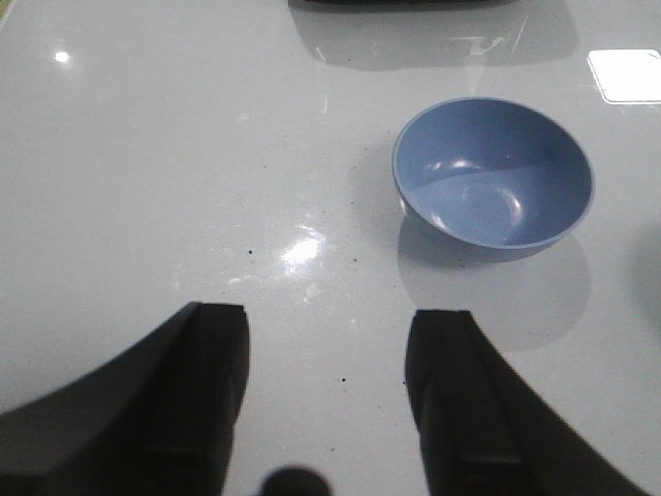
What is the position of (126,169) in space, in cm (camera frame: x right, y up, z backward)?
(-17.1, 4.6, -42.6)

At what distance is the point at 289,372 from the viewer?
12.96 inches

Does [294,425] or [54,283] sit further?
[54,283]

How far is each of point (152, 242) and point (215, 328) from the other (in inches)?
11.91

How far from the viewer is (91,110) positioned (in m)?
0.467

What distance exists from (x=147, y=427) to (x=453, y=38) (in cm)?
51.3

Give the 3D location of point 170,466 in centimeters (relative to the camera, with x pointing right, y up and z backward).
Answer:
(-2.4, -3.6, -7.7)

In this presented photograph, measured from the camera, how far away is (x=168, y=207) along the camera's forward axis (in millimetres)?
404

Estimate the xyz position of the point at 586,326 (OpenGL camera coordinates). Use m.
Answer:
(0.171, -0.068, -0.343)

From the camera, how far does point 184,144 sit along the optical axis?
1.447 ft

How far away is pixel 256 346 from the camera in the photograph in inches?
13.34

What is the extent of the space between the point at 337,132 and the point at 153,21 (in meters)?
0.255

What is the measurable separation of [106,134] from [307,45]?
21.1cm

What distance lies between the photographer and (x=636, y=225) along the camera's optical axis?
0.387 meters

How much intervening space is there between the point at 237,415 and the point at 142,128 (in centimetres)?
40.1

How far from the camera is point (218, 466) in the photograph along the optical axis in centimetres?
8.3

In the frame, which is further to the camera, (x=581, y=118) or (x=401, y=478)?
(x=581, y=118)

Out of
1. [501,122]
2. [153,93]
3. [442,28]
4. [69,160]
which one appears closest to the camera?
[501,122]

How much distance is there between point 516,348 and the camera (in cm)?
33.5

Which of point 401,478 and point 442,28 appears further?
point 442,28

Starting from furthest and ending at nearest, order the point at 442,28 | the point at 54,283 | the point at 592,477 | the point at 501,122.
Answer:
1. the point at 442,28
2. the point at 501,122
3. the point at 54,283
4. the point at 592,477

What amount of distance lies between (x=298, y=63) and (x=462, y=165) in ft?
0.648

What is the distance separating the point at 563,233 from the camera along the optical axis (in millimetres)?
313
